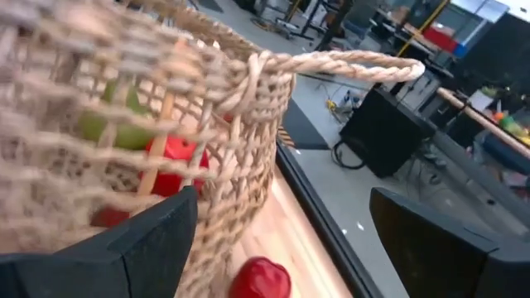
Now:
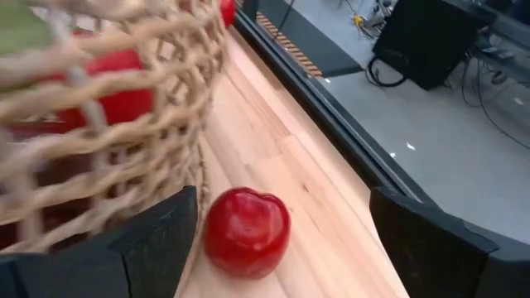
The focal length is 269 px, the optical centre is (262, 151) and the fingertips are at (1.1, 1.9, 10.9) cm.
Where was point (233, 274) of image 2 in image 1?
out of view
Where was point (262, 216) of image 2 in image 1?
[276, 278]
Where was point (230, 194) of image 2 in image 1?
[253, 261]
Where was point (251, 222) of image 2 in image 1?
[268, 281]
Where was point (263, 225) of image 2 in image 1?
[276, 284]
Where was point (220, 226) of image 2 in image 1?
[247, 283]
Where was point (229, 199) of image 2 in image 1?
[254, 265]
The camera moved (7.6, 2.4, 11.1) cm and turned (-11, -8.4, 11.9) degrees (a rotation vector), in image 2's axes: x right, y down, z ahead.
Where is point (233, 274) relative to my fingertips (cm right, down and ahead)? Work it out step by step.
Match in image 1: out of view, so can't triangulate
Depth ~ 18.1 cm
Right of the camera = (x - centre x) * depth / focal length = (233 - 262) * 18.1 / 269 = -2.0 cm
Down from the camera = (y - centre y) * depth / focal length = (274 - 151) * 18.1 / 269 = 8.3 cm
From the fingertips = (right, down, depth) - fingertips = (-2.0, 8.3, 18.1) - (1.1, 1.9, 10.9) = (-3.1, 6.4, 7.2) cm
Between the fingers? no
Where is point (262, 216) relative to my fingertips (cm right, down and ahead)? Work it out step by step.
Match in image 1: (276, 278)
Lens distortion: small
With the camera's turn undone = (276, 278) rotated by (11, 8.4, -11.9) degrees = (334, 213)
Shift in x = 334 - 262 = 72 px
Pixels from centre = 334 - 262 = 72 px
Depth = (focal length * move right - pixels from centre * move ahead) / shift = (269 * 7.6 - 72 * 11.1) / 72 = (2044.4 - 799.2) / 72 = 1245.2 / 72 = 17.3 cm
Right of the camera = (x - centre x) * depth / focal length = (262 - 262) * 17.3 / 269 = 0.0 cm
Down from the camera = (y - centre y) * depth / focal length = (216 - 151) * 17.3 / 269 = 4.2 cm
From the fingertips = (right, down, depth) - fingertips = (0.0, 4.2, 17.3) - (1.1, 1.9, 10.9) = (-1.1, 2.3, 6.4) cm
Between the fingers? no
